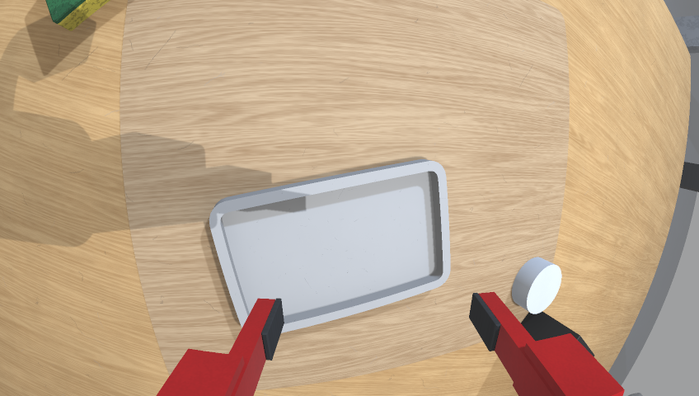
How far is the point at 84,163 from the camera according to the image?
17.1 centimetres

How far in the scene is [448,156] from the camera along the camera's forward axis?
248 millimetres

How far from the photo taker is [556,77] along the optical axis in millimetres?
269

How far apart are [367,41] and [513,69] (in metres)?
0.14

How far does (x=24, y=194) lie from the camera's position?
15.6cm

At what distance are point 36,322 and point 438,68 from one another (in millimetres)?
415

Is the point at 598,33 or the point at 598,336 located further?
the point at 598,336

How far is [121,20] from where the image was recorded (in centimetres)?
15.9

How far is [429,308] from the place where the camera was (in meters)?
0.27

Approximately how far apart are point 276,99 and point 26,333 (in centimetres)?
32.1

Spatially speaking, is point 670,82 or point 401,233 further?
point 670,82

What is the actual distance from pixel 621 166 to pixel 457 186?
31.0 centimetres

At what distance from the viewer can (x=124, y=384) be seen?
20.6cm

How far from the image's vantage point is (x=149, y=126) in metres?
0.18

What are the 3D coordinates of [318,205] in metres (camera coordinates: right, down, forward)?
(-0.022, 0.005, 0.223)

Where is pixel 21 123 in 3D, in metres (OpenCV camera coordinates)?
(-0.249, -0.057, 0.146)
